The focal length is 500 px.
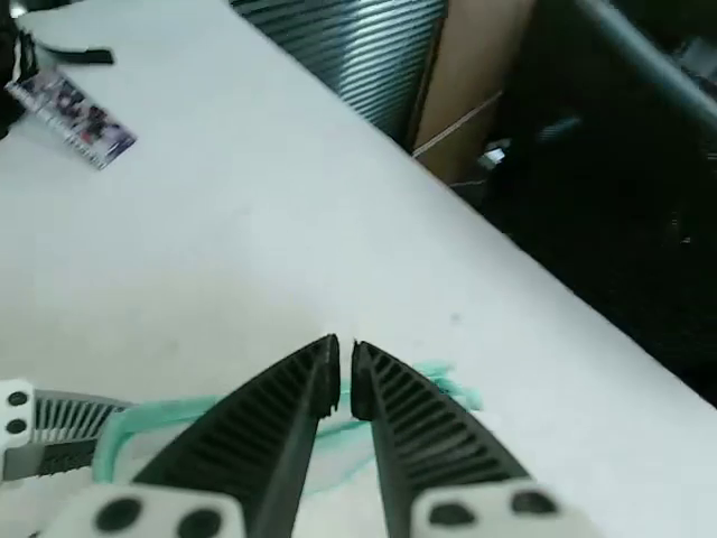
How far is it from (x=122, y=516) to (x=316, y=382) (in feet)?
0.174

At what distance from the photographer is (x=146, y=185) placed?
1.478ft

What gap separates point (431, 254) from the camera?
1.579 feet

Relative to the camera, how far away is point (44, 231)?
1.322ft

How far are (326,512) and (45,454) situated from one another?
0.203 metres

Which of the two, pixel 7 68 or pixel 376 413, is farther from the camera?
pixel 7 68

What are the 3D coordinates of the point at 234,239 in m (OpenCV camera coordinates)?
(-0.120, -0.026, 0.440)

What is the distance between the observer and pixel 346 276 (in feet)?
1.463

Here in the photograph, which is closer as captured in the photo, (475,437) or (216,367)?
(475,437)

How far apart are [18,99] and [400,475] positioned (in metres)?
0.506

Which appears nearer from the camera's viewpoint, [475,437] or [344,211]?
[475,437]

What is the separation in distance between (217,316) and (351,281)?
0.380ft

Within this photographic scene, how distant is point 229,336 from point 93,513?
12.87 inches

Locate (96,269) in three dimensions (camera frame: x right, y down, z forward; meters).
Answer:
(-0.215, 0.000, 0.396)

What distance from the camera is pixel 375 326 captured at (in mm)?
425

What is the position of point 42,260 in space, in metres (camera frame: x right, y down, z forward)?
(-0.254, -0.007, 0.389)

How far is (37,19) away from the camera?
535 millimetres

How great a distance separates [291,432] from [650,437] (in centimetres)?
42.8

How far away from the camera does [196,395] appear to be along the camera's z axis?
36.1cm

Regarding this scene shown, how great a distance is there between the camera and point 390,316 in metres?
0.434

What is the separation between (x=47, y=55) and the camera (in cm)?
50.5

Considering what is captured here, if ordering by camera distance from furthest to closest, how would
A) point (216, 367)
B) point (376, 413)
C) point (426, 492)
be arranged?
1. point (216, 367)
2. point (376, 413)
3. point (426, 492)

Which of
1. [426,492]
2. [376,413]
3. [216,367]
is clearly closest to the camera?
[426,492]
